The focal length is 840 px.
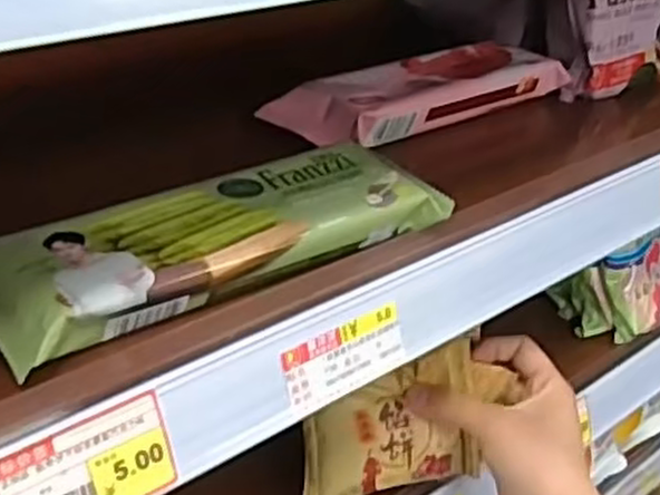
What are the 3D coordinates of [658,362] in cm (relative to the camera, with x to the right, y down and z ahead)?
(26.3, 9.2, 66.4)

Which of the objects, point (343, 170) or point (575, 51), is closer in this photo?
point (343, 170)

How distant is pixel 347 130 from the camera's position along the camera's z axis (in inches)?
17.96

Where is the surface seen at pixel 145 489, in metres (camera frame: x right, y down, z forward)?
(-0.067, 0.088, 0.310)

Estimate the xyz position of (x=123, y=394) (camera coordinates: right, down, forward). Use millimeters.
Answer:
(-74, 52, 305)

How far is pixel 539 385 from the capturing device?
0.498 m

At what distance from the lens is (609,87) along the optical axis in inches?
22.33

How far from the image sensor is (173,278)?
325 millimetres

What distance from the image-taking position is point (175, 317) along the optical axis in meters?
0.335

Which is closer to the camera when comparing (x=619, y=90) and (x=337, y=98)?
(x=337, y=98)

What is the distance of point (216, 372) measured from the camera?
326mm

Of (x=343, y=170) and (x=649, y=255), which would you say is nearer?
(x=343, y=170)

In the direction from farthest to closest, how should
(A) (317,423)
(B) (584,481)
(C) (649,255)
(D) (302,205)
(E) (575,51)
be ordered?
1. (C) (649,255)
2. (E) (575,51)
3. (A) (317,423)
4. (B) (584,481)
5. (D) (302,205)

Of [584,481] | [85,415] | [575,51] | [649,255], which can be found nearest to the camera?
[85,415]

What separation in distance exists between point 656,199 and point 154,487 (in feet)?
1.109

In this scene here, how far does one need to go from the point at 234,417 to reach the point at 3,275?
10.3cm

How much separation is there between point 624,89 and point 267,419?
0.380 metres

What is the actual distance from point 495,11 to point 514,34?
24 millimetres

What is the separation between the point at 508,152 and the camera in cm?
56.2

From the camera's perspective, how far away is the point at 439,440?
1.646ft

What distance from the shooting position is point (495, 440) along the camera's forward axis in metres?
0.463

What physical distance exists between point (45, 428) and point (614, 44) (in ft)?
1.435

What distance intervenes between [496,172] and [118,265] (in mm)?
312
